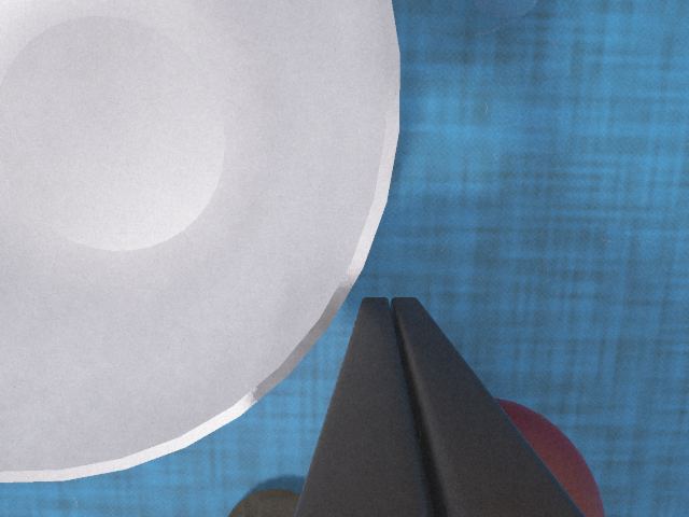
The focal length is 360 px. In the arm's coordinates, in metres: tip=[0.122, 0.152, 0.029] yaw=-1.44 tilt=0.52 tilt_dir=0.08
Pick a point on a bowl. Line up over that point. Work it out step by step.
Bowl: at (178, 212)
Where the gripper would land: (369, 277)
Error right in the picture ≈ -0.068 m
Error up in the picture ≈ 0.025 m
Picture right, in the arm's axes = (cos(yaw), sin(yaw)) = (cos(-1.44), sin(-1.44)) = (0.130, -0.991)
Picture up, in the arm's axes = (-sin(yaw), cos(yaw)) = (0.991, 0.130)
Move = error right · picture right + error up · picture up = -0.068 · (0.130, -0.991) + 0.025 · (0.991, 0.130) = (0.016, 0.071) m
Target = tip + move = (0.122, 0.152) + (0.016, 0.071) = (0.138, 0.223) m
Length of the move = √(0.016² + 0.071²) = 0.073 m
Lined up to begin with (within 0.02 m)? 0.073 ≥ 0.02, so no
